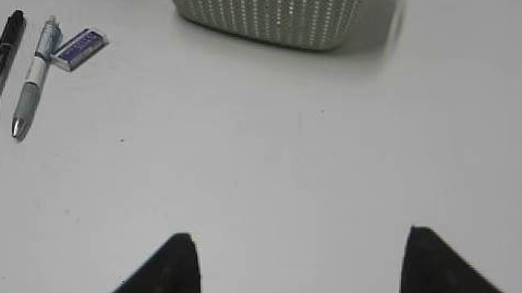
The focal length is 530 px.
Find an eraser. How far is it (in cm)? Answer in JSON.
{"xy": [90, 39], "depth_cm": 47.8}
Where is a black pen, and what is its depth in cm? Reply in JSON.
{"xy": [15, 23], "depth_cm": 48.3}
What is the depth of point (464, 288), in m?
0.09
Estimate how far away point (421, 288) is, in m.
0.11
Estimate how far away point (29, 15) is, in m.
0.51
